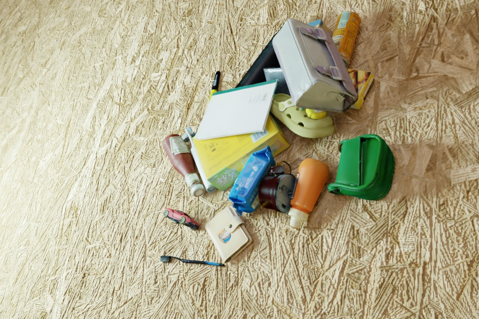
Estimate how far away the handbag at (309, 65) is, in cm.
101.9
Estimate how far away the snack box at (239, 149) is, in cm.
113.4
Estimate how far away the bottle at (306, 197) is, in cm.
96.5
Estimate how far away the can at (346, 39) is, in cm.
113.7
